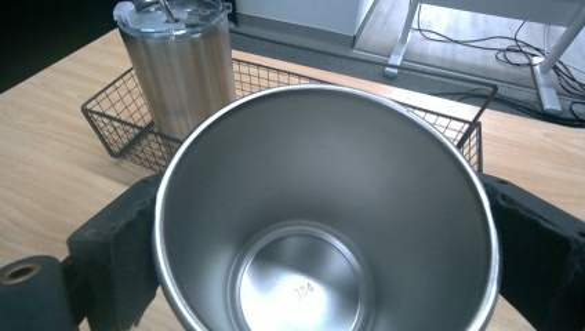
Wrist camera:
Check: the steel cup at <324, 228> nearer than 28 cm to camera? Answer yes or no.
Yes
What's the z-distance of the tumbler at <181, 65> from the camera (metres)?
0.239 m
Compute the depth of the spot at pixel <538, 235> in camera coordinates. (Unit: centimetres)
6.6 cm
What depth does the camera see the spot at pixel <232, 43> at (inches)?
70.2 in
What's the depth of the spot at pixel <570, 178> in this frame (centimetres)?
34.9 cm
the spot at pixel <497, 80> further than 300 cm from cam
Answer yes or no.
No
